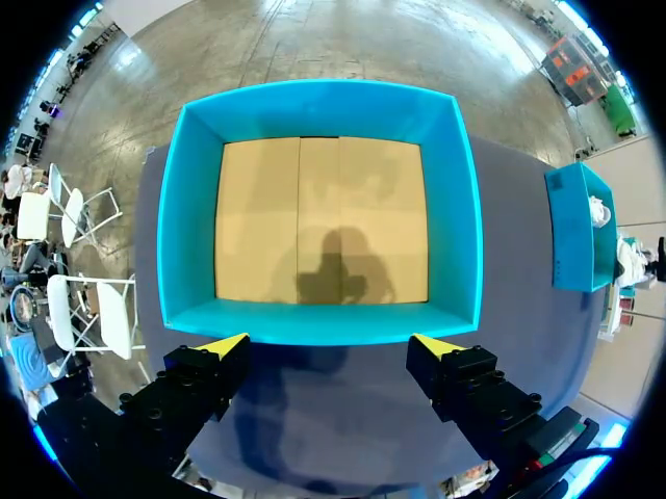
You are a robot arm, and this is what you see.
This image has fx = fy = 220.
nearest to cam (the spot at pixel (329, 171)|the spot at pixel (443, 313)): The spot at pixel (443, 313).
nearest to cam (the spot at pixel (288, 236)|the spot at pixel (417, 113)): The spot at pixel (417, 113).
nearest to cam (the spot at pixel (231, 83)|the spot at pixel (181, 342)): The spot at pixel (181, 342).
